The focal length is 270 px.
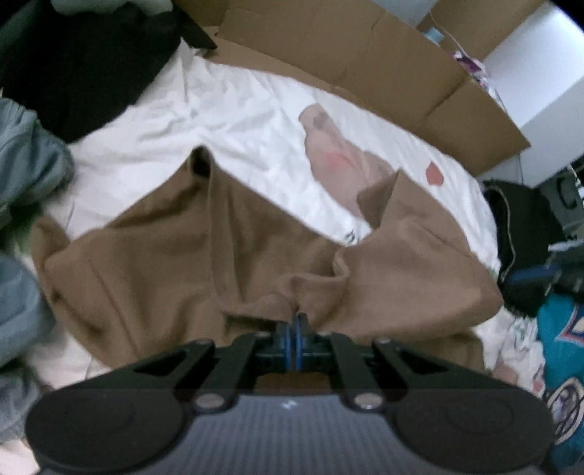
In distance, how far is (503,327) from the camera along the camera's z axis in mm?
386

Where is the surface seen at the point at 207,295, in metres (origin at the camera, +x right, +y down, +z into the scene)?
(-0.068, 0.037, 0.202)

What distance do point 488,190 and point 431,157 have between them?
7.25 inches

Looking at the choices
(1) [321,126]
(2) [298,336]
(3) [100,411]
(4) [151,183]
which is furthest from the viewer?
(1) [321,126]

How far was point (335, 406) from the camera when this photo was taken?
0.173 feet

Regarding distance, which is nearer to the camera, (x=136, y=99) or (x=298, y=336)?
(x=298, y=336)

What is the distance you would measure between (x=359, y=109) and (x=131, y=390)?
1.693ft

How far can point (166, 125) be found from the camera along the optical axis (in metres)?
0.251

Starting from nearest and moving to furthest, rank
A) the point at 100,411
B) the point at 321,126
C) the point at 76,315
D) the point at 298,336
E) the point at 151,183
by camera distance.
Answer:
1. the point at 100,411
2. the point at 298,336
3. the point at 76,315
4. the point at 151,183
5. the point at 321,126

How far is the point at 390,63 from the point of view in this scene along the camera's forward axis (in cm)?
41.2

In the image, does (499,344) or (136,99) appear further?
(499,344)

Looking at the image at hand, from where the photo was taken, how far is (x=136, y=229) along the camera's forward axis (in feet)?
0.630

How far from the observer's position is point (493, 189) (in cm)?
49.0

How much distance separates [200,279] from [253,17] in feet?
1.614

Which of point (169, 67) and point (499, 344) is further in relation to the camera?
point (499, 344)

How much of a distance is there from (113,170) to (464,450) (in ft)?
0.984

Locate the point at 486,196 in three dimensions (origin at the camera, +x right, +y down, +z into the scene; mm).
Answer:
(454, -122, 521)

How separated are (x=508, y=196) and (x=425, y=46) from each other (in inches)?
14.91

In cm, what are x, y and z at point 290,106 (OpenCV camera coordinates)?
(-0.8, -20.4, 35.6)

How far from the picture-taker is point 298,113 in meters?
0.355

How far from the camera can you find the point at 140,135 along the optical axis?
0.233 meters

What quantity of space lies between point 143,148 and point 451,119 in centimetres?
58.2

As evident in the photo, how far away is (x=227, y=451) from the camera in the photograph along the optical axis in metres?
0.039
